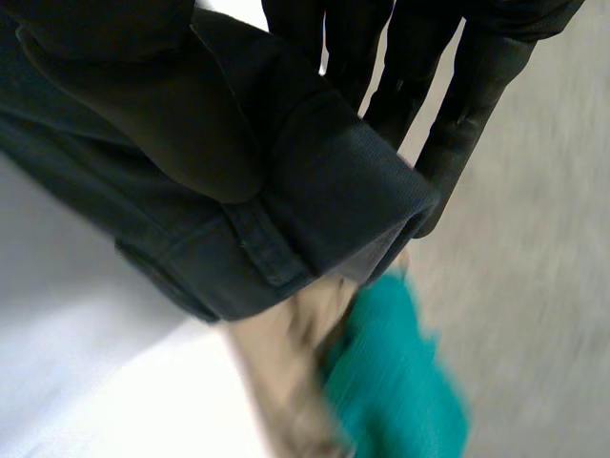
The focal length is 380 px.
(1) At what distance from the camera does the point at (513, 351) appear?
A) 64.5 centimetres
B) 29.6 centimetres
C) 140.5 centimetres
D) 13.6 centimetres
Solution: A
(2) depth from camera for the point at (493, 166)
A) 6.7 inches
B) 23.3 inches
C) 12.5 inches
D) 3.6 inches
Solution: B
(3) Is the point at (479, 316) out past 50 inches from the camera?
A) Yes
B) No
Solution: B
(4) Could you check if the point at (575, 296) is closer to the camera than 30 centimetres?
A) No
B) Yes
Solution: A
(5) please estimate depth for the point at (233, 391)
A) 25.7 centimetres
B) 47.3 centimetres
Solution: A
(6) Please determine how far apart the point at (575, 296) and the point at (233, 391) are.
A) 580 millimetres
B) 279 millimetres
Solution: A
